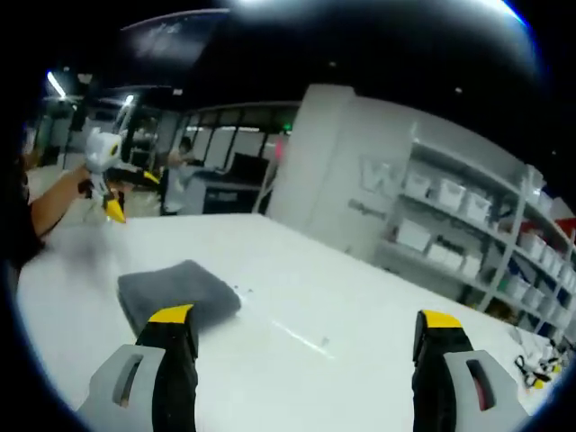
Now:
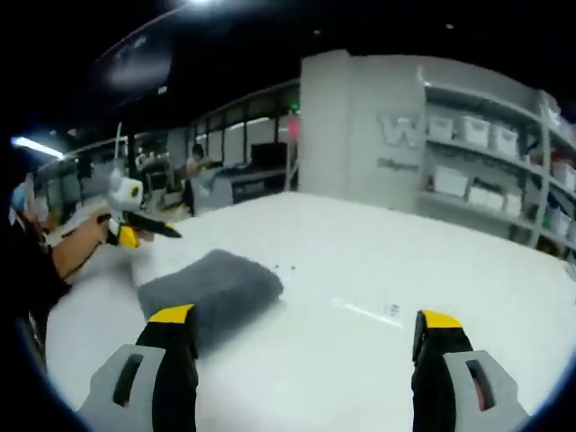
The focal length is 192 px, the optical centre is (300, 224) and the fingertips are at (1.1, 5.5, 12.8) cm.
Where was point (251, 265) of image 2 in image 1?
[218, 282]
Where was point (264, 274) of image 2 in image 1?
[228, 292]
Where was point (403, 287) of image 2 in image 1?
[347, 329]
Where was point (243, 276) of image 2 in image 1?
[211, 291]
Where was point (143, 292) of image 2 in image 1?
[126, 285]
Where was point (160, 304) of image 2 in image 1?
[142, 300]
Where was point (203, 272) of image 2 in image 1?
[178, 278]
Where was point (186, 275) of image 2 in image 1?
[164, 278]
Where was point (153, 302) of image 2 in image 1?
[136, 297]
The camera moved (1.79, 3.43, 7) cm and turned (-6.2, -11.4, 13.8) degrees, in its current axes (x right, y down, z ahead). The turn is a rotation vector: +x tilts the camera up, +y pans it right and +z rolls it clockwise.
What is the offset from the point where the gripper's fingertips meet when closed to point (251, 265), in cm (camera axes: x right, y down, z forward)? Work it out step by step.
Match in image 1: (218, 282)
Lens distortion: too large to triangulate
Depth by eye ≈ 27.9 cm
Right of the camera ≈ -7.4 cm
Down from the camera ≈ 6.1 cm
Offset = (right, down, depth) - fingertips = (-7.4, 6.1, 27.9) - (1.1, 5.5, 12.8) = (-8.5, 0.6, 15.1) cm
Between the fingers? no
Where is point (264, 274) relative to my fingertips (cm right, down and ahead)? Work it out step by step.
Match in image 1: (228, 292)
Lens distortion: too large to triangulate
Depth by eye ≈ 26.0 cm
Right of the camera ≈ -5.1 cm
Down from the camera ≈ 7.1 cm
Offset = (right, down, depth) - fingertips = (-5.1, 7.1, 26.0) - (1.1, 5.5, 12.8) = (-6.2, 1.6, 13.2) cm
Between the fingers? no
